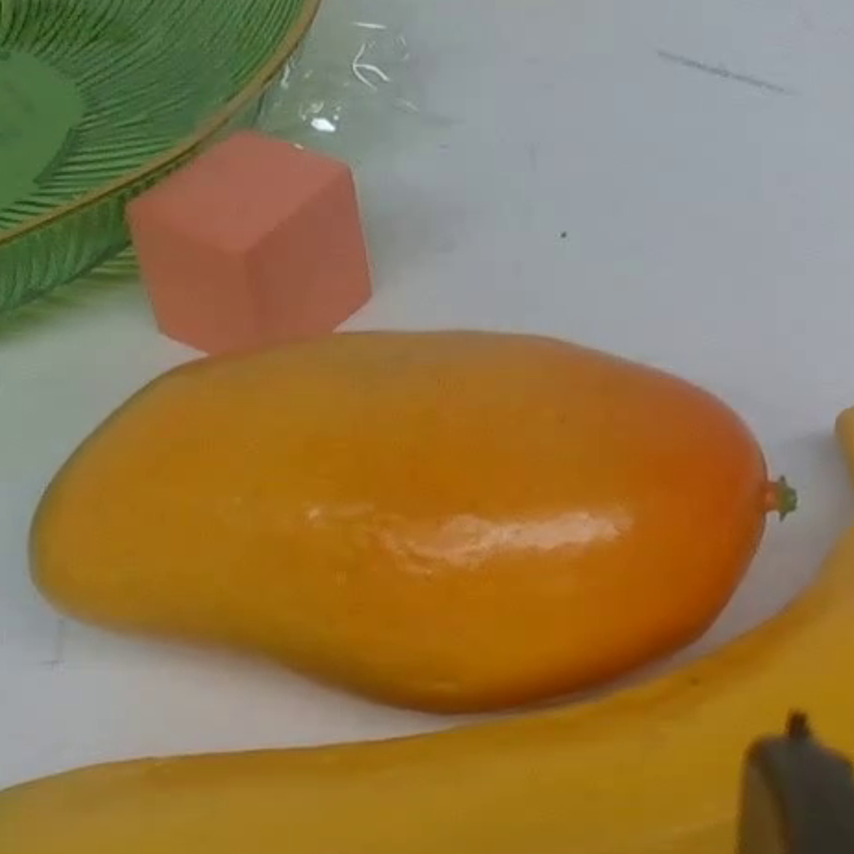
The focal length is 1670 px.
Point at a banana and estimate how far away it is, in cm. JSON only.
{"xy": [439, 841], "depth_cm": 22.7}
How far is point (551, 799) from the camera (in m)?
0.228
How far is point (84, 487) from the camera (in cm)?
28.6
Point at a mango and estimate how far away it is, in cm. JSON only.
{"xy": [400, 509], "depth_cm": 25.7}
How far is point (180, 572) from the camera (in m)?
0.275
